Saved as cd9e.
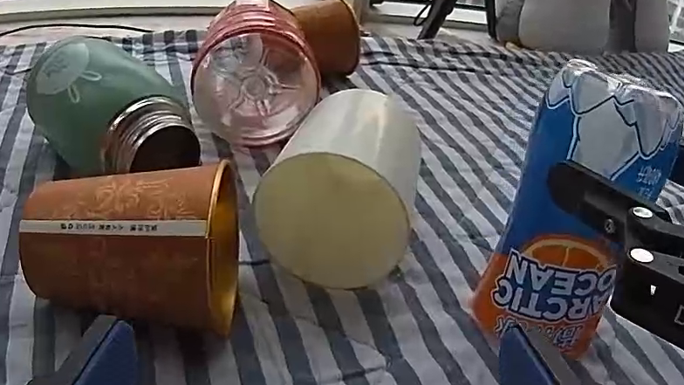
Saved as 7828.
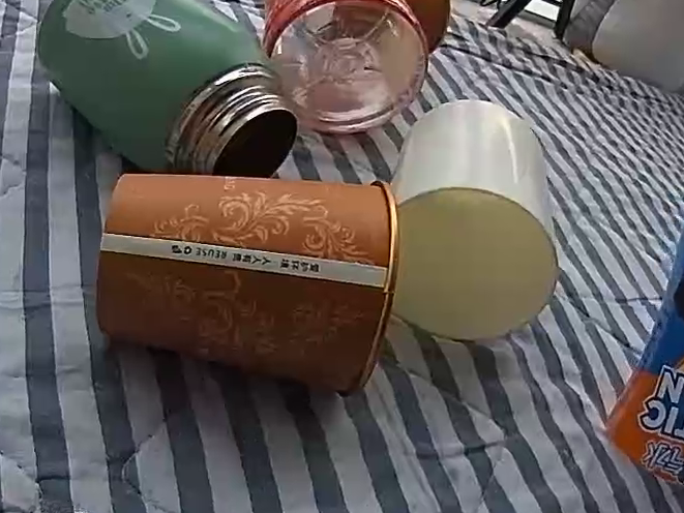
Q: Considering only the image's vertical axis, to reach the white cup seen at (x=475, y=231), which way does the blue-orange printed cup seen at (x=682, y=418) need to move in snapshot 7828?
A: up
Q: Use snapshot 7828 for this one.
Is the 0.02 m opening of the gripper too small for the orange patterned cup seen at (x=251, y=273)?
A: yes
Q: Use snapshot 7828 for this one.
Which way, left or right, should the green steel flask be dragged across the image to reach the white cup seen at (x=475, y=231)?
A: right
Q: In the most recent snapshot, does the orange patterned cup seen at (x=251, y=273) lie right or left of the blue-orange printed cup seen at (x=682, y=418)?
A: left
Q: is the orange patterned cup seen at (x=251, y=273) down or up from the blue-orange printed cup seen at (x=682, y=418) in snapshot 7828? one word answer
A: up
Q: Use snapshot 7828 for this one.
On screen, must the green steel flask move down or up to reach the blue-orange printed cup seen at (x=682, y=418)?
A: down
